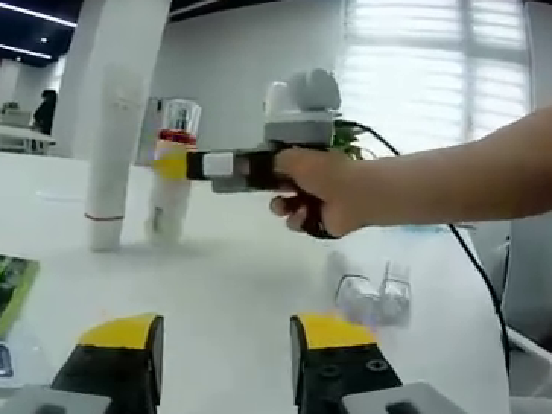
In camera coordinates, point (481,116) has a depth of 79.0 in.
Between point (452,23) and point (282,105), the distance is 104.4 in.
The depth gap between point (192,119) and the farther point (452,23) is 67.2 in.
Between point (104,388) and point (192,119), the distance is 12.2 in.
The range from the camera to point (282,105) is 12.1 in.
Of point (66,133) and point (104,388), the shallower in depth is point (104,388).
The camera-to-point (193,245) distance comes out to 14.6 in.
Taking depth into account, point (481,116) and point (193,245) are 95.9 in apart.
